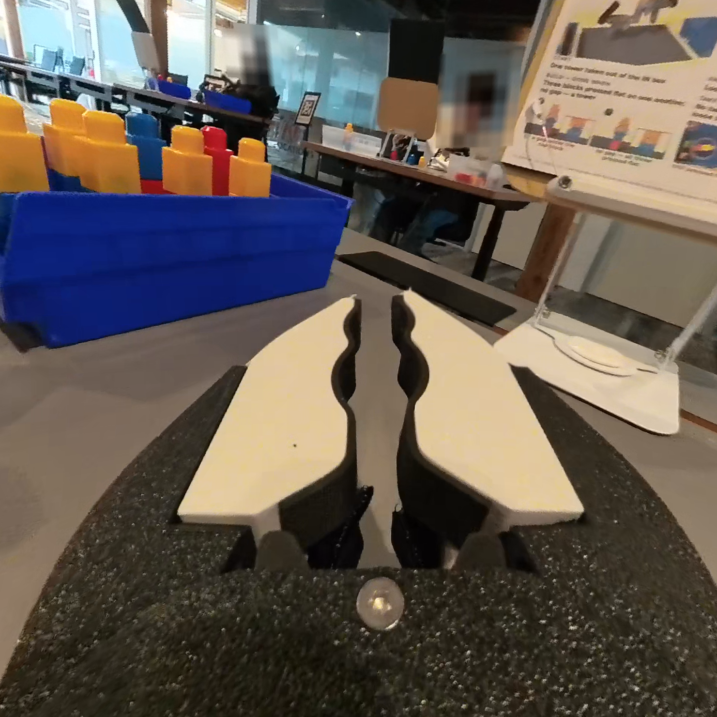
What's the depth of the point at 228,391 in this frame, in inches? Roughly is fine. Approx. 3 in.
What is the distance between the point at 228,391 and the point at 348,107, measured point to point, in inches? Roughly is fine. Approx. 210 in.
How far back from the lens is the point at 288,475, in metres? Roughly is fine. Approx. 0.07 m.
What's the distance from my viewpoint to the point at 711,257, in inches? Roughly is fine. Approx. 111 in.
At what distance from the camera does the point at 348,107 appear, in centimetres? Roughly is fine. Approx. 448 cm.
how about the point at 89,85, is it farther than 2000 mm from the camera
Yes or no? Yes.
